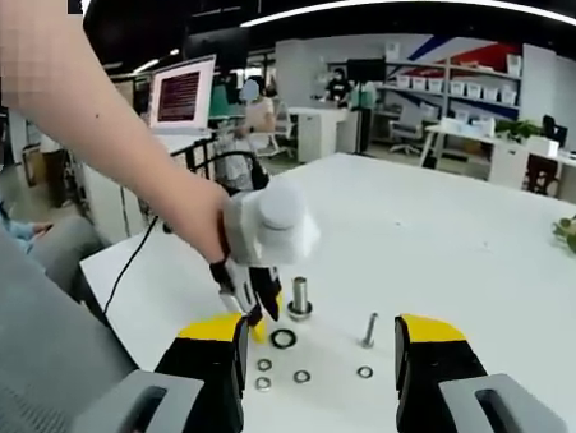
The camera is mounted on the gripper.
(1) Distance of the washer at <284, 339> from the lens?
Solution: approx. 338 mm
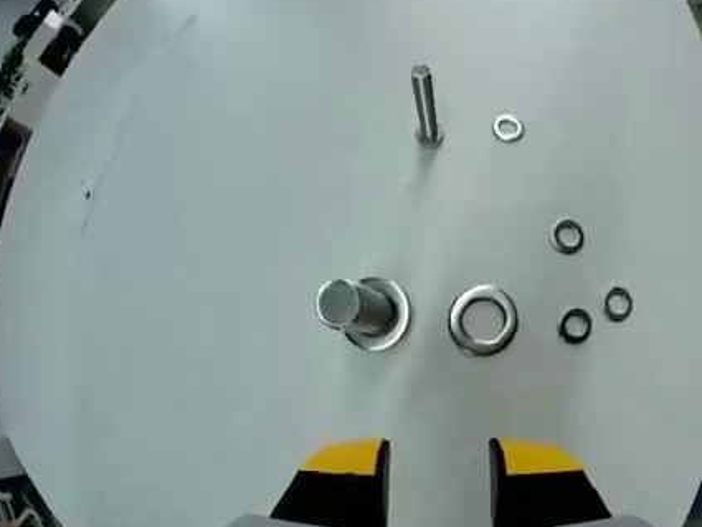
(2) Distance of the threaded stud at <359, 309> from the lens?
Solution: approx. 121 mm
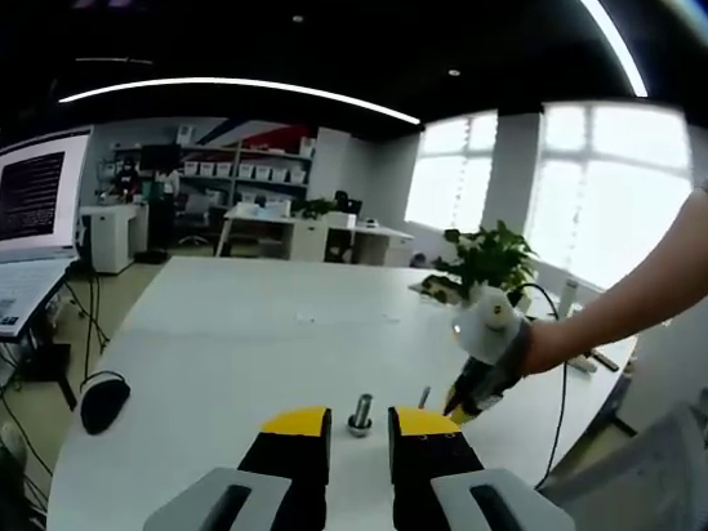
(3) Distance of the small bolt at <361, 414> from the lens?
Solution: approx. 330 mm
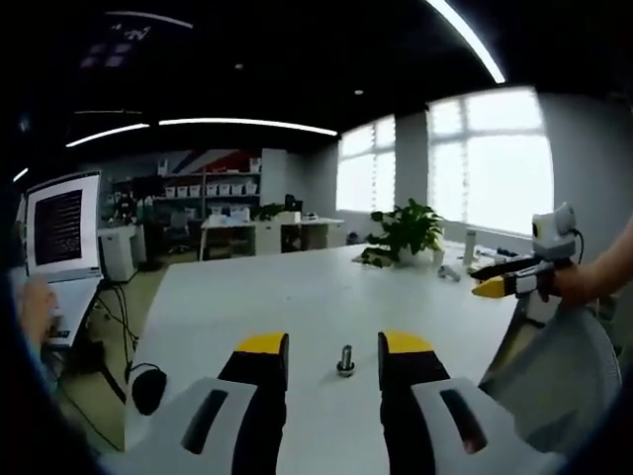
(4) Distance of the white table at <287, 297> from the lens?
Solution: approx. 690 mm
